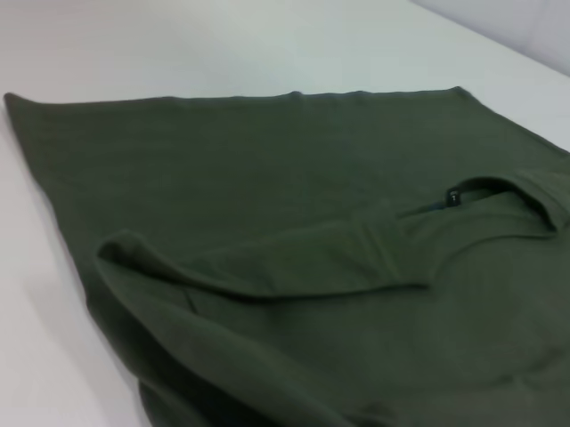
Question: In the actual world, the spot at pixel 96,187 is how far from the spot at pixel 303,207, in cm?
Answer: About 14.5 centimeters

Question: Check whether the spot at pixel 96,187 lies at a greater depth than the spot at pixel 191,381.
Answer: Yes

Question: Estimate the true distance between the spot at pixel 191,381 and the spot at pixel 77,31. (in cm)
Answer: About 46.6 centimeters

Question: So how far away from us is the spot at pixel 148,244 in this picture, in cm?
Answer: About 32.4 centimeters

